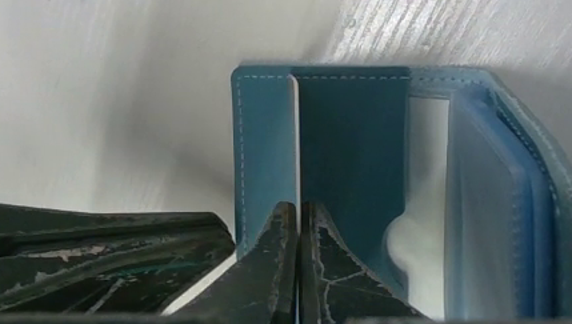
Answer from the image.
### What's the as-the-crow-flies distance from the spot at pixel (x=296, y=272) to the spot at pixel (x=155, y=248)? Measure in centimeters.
8.1 centimeters

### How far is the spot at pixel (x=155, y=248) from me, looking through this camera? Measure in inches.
6.6 inches

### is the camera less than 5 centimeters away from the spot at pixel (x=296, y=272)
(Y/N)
N

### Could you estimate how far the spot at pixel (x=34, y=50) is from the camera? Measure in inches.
9.1 inches

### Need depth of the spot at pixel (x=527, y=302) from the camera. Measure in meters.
0.119 meters

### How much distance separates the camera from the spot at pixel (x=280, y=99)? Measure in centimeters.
17.1 centimeters

